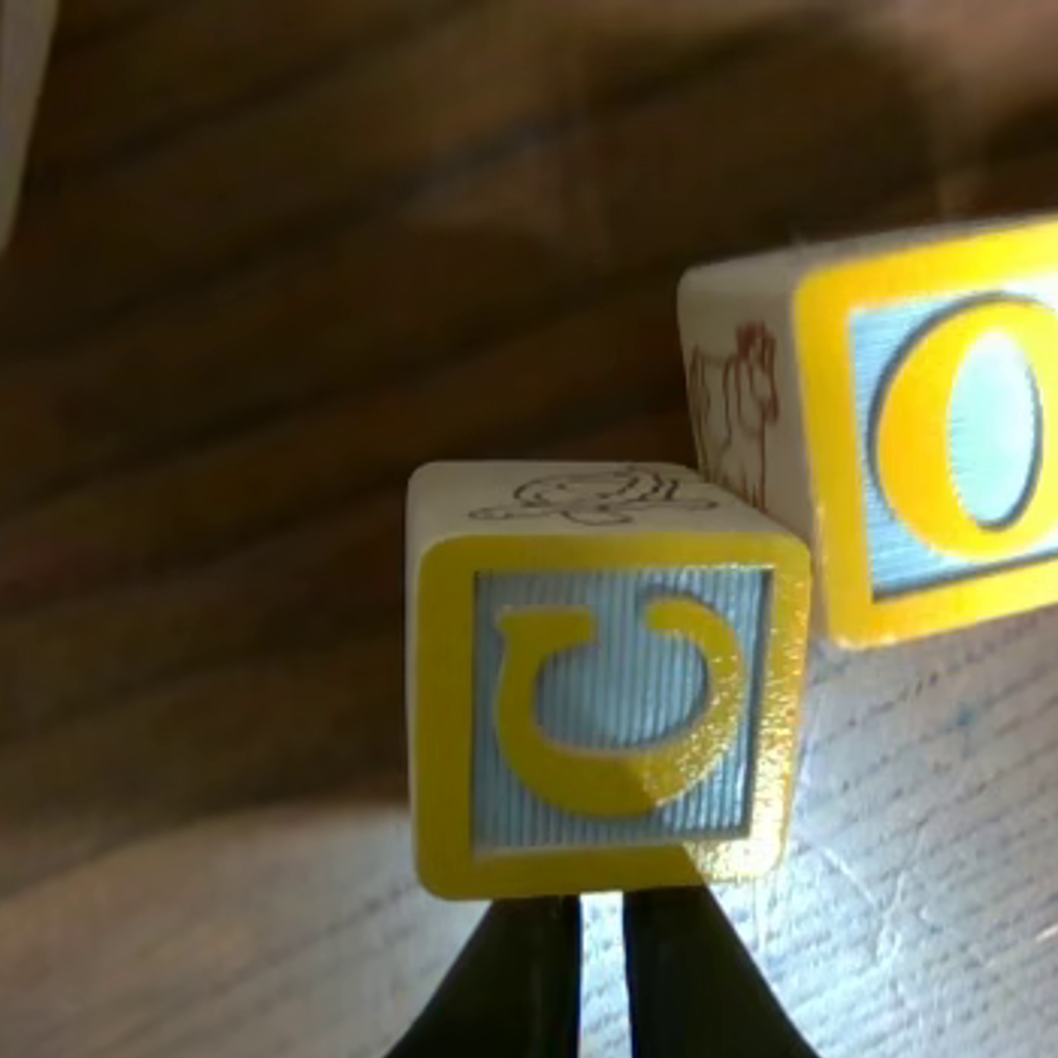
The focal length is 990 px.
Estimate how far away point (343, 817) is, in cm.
10.4
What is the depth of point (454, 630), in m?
0.07
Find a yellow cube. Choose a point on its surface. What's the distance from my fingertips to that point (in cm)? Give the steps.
Where the fingertips would meet: at (587, 892), depth ~ 9.5 cm
Yellow cube: at (606, 584), depth ~ 7.2 cm
Ahead = object depth - fingertip depth = 7.2 - 9.5 = -2.3 cm
Right of the fingertips ~ 0.2 cm
Down from the fingertips ~ -3.1 cm
Straight-line distance = sqrt(ahead**2 + right**2 + down**2) = sqrt((-2.3)**2 + 0.2**2 + (-3.1)**2) = 3.9 cm
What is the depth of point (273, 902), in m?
0.10
